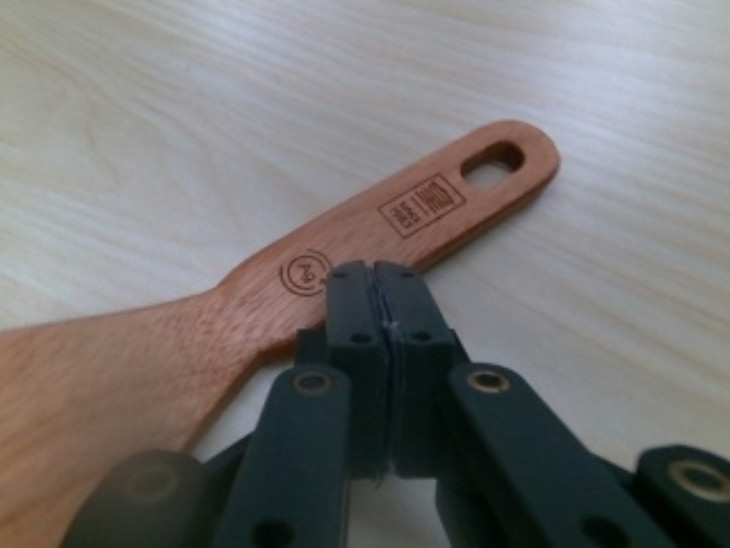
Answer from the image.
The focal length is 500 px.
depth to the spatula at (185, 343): 9 cm
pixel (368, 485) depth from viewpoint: 10 cm
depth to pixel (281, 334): 9 cm
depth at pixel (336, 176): 13 cm
